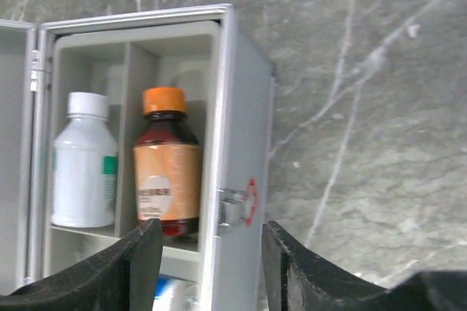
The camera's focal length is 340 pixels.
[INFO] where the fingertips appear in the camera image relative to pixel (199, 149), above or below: below
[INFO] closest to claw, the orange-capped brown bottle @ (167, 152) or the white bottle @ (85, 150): orange-capped brown bottle
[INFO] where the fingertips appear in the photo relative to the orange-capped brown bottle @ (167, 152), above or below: below
